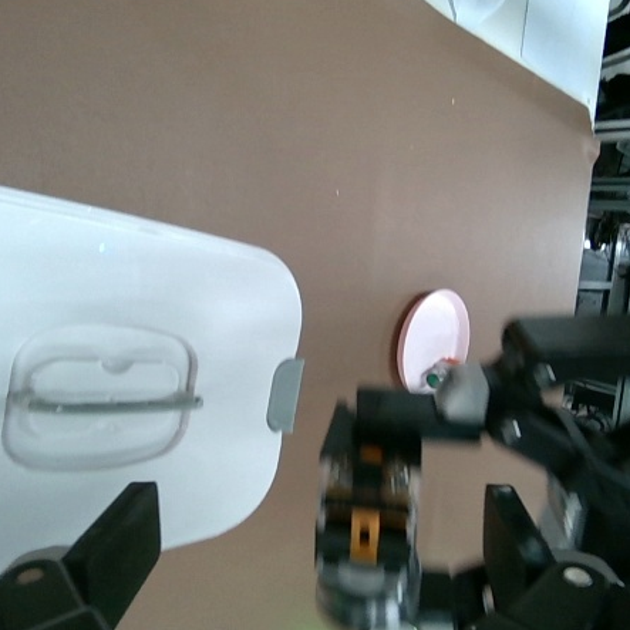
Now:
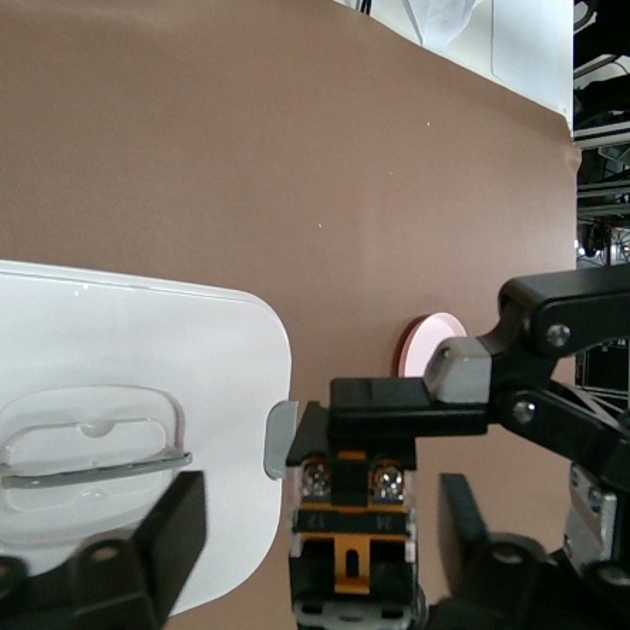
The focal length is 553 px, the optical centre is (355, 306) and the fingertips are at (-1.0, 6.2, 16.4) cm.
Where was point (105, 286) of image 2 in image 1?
[134, 231]
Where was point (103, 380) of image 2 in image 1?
[124, 321]
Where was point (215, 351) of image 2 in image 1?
[231, 304]
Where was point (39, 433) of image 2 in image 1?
[63, 364]
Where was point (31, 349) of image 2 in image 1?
[62, 284]
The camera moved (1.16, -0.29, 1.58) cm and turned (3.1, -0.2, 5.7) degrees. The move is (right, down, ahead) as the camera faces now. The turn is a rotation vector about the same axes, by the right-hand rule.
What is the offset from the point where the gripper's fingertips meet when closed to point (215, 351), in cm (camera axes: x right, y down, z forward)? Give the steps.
In image 1: (231, 304)
Lens distortion: small
Without the rotation = (231, 304) rotated by (-3.1, 0.2, -5.7) degrees = (235, 346)
Shift in x = 235 − 215 = 20 px
Pixels from centre = 235 − 355 = -120 px
Depth = (focal length × move right − pixels from centre × move ahead) ÷ shift = (553 × 1.16 − (-120) × 1.58) ÷ 20 = (641.48 − (-189.6)) ÷ 20 = 831.08 ÷ 20 = 41.6 cm
Right of the camera = (x − centre x) × depth ÷ focal length = (215 − 355) × 41.6 ÷ 553 = -10.5 cm
Down from the camera = (y − centre y) × depth ÷ focal length = (351 − 306) × 41.6 ÷ 553 = 3.4 cm
Offset = (right, down, depth) − fingertips = (-10.5, 3.4, 41.6) − (-1.0, 6.2, 16.4) = (-9.5, -2.8, 25.2) cm
Would the fingertips close on that exact spot? no
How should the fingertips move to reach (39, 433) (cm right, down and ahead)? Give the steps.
In image 1: (63, 364)
Lens distortion: small
Without the rotation = (63, 364) rotated by (-3.1, 0.2, -5.7) degrees = (72, 423)
Shift in x = 72 − 39 = 33 px
Pixels from centre = 72 − 355 = -283 px
Depth = (focal length × move right − pixels from centre × move ahead) ÷ shift = (553 × 1.16 − (-283) × 1.58) ÷ 33 = (641.48 − (-447.14)) ÷ 33 = 1088.62 ÷ 33 = 33.0 cm
Right of the camera ≈ -19.1 cm
Down from the camera ≈ 7.7 cm
Offset = (right, down, depth) − fingertips = (-19.1, 7.7, 33.0) − (-1.0, 6.2, 16.4) = (-18.1, 1.5, 16.6) cm
Would the fingertips close on that exact spot? no
